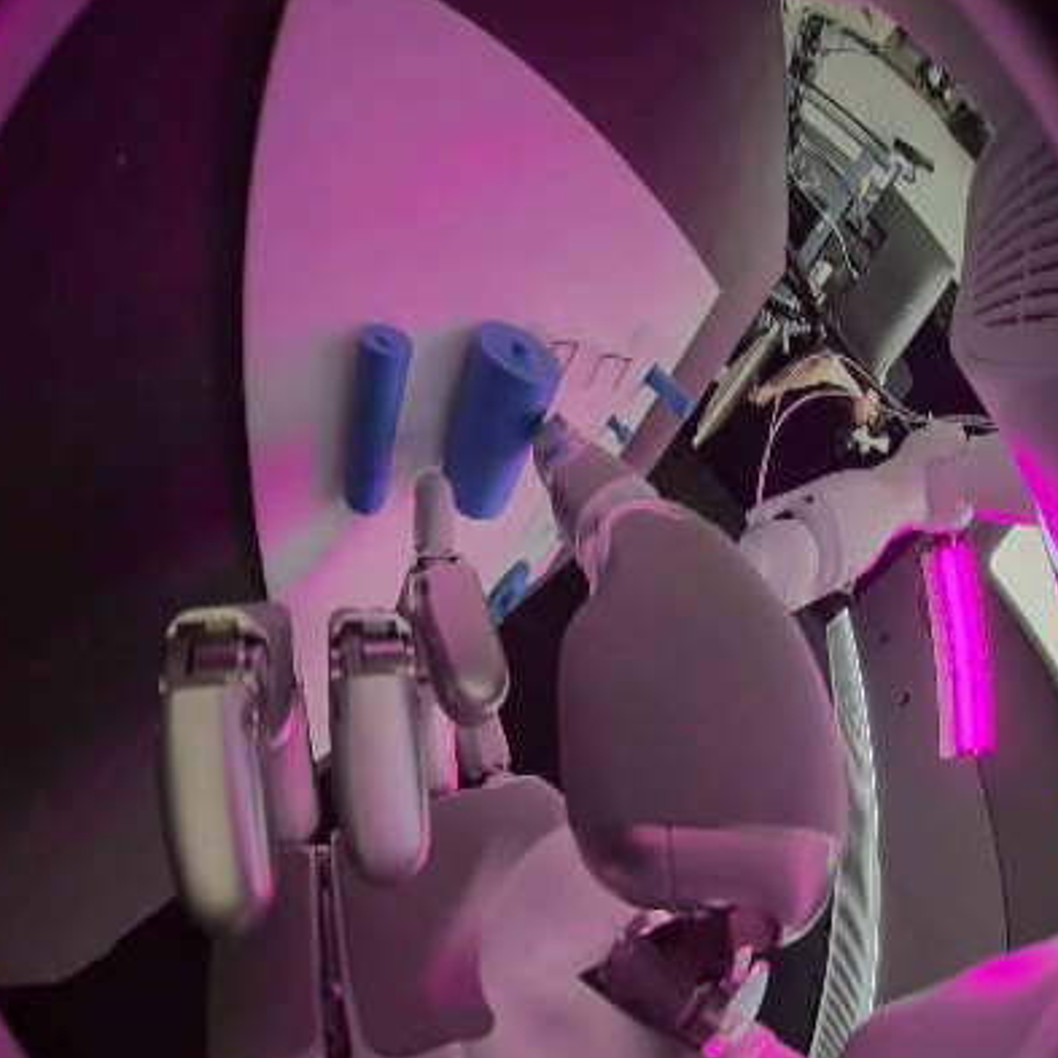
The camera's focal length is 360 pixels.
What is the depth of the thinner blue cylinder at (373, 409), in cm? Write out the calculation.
True size ~ 5.0 cm
Opposite edges: (356, 512), (387, 326)
Apparent size = sqrt((387 - 356)**2 + (512 - 326)**2) = 189 px
Depth = focal length * true size / apparent size = 360 * 5.0 / 189 = 9.5 cm
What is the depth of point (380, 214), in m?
0.068
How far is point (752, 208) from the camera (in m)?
0.204
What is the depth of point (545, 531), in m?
0.367
